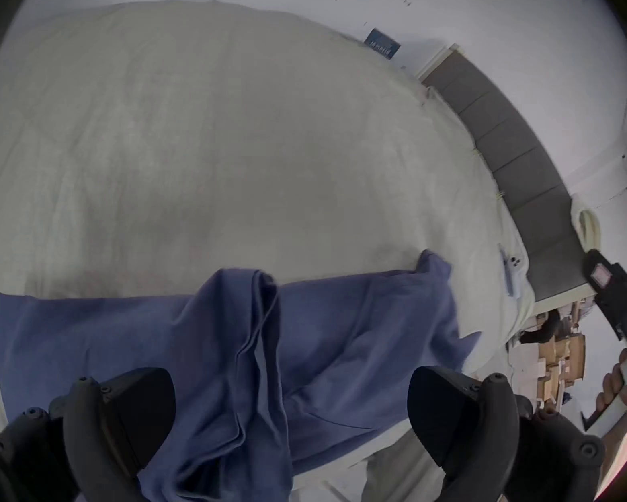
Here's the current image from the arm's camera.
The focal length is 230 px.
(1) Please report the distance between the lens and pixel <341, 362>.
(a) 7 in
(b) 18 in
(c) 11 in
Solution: (a)
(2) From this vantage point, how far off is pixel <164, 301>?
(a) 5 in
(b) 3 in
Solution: (a)
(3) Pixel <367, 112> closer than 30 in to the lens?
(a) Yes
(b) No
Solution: (a)
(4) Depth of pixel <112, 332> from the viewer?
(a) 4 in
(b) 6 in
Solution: (a)
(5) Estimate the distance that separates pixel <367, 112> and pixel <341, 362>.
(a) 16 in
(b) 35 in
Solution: (a)
